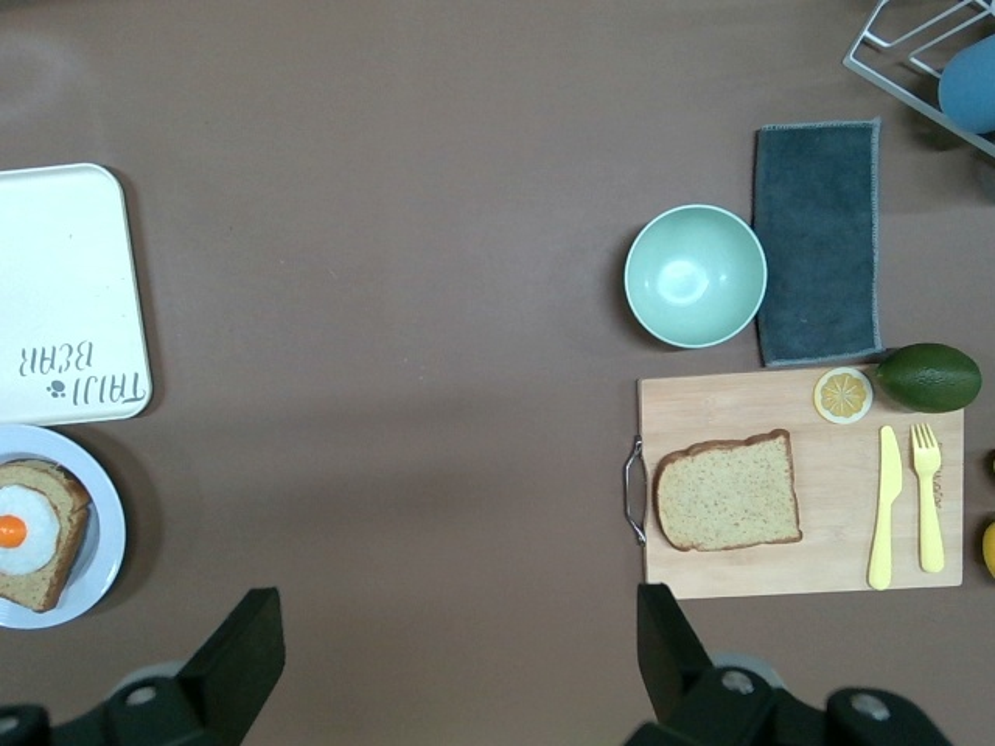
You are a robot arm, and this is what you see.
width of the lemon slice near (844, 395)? 2.3 inches
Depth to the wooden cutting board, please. 24.2 inches
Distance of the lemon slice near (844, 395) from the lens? 23.9 inches
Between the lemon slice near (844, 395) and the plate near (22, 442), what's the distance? 33.4 inches
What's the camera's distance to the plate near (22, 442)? 24.4 inches
